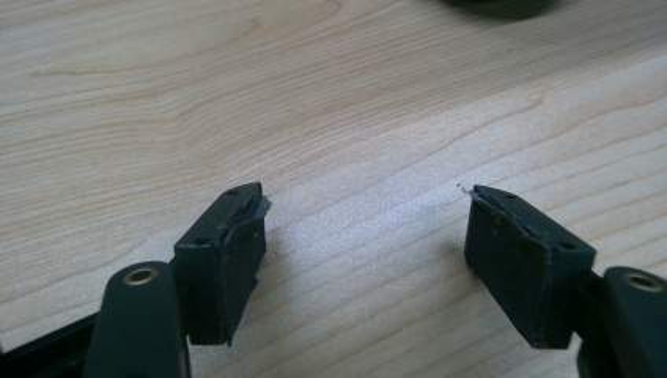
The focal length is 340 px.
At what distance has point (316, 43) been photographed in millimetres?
157

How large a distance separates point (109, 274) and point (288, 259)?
0.055 meters

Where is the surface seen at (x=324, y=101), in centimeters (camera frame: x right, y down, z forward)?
(-0.4, -3.6, 14.0)

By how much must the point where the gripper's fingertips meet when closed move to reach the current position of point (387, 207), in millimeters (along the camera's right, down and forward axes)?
(9, -1, 3)

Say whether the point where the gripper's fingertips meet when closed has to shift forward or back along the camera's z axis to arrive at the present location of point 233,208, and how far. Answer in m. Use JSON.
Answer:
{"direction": "back", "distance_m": 0.035}

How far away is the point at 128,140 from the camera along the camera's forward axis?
0.129 m

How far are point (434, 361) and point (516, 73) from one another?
4.88 inches

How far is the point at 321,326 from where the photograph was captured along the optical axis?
97 mm

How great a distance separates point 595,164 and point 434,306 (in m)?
0.083

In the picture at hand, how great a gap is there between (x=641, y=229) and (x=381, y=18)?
13.6 centimetres

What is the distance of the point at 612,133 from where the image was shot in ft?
0.434

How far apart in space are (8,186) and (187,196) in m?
0.064

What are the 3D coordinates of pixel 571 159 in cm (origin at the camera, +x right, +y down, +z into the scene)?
(8.8, -1.1, 12.6)

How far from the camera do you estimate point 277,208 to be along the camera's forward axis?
0.116 meters

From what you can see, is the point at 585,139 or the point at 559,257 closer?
the point at 559,257

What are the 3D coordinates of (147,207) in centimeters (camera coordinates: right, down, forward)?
(-6.4, 0.6, 11.6)

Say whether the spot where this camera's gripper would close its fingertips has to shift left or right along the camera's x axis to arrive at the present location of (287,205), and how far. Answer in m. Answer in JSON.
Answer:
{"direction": "left", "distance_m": 0.025}

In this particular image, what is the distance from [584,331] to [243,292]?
6.7cm

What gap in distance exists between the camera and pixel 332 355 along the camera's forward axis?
0.307 ft

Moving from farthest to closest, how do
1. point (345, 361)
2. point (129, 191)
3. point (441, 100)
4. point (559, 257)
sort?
point (441, 100) > point (129, 191) > point (345, 361) > point (559, 257)

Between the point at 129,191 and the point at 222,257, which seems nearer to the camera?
the point at 222,257

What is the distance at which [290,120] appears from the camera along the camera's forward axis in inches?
5.31

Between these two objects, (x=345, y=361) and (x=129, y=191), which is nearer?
(x=345, y=361)

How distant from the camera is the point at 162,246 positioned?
10.9cm

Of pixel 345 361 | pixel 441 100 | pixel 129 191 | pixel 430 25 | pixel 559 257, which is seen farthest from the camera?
pixel 430 25

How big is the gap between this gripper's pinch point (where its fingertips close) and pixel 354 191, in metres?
0.009

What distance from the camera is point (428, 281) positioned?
0.340 feet
